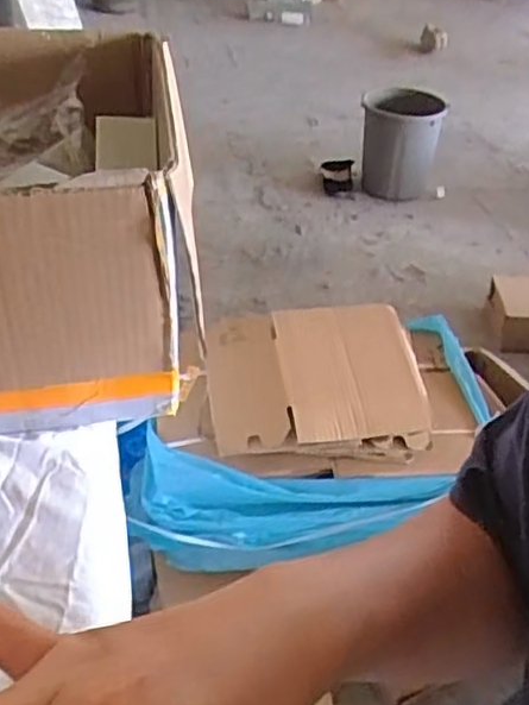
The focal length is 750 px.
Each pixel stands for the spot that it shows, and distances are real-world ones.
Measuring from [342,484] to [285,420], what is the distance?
0.101 meters

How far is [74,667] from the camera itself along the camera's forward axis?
0.802 ft

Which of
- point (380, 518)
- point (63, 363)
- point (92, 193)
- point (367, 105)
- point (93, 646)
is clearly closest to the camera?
point (93, 646)

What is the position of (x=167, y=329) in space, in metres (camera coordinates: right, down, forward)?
(-0.073, -0.017, 0.562)

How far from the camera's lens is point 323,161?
255.1 cm

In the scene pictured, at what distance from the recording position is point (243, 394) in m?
0.905

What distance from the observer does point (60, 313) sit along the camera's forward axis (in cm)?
53.9

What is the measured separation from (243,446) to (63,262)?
40.9 centimetres

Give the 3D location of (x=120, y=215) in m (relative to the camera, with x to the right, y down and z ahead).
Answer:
(-0.095, -0.091, 0.496)

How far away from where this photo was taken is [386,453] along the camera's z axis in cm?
89.6

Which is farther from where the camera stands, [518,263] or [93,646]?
[518,263]

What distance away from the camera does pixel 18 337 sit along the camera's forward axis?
1.779ft

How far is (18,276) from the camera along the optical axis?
0.510m

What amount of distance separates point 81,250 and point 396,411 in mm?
497

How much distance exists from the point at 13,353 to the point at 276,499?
16.83 inches

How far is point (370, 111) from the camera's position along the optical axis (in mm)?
2331

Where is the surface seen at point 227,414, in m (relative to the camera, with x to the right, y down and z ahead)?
(-0.043, 0.072, 0.881)

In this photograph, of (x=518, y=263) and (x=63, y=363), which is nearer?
(x=63, y=363)

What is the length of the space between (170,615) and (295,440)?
0.596 meters

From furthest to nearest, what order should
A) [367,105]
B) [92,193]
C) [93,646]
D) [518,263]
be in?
1. [367,105]
2. [518,263]
3. [92,193]
4. [93,646]

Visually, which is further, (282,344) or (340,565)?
(282,344)

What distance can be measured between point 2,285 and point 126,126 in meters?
0.217

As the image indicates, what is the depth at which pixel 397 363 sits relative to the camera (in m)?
0.942
